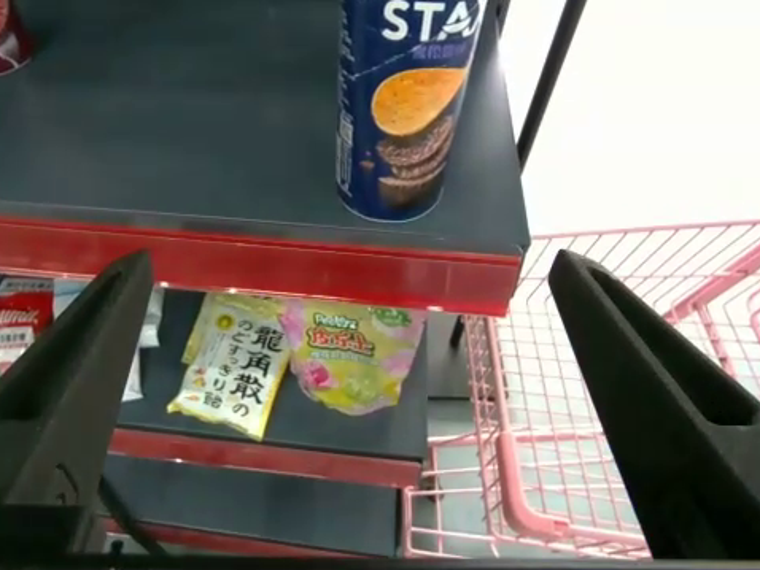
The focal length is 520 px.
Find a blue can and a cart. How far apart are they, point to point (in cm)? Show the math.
Blue can: pixel (407, 38), depth ≈ 21.3 cm
Cart: pixel (725, 275), depth ≈ 63.9 cm
Gap in the image plane ≈ 48.9 cm
Depth gap = 63.9 - 21.3 = 42.6 cm
Total distance = √(gap in the image plane² + depth gap²) = √(48.9² + 42.6²) = 64.9 cm
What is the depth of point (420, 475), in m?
0.654
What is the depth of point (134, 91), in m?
0.405
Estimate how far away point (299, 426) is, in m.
0.673
